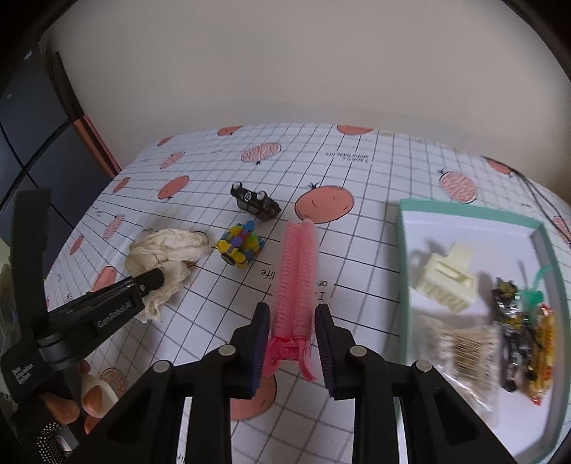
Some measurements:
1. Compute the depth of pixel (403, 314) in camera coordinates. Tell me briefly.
It's roughly 15.6 centimetres from the lens.
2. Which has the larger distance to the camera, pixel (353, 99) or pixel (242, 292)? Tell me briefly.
Pixel (353, 99) is further.
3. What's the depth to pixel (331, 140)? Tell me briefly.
Around 33.8 centimetres.
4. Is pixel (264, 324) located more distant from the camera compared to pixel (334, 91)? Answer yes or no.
no
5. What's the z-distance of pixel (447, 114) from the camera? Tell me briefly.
It's 26.5 centimetres away.
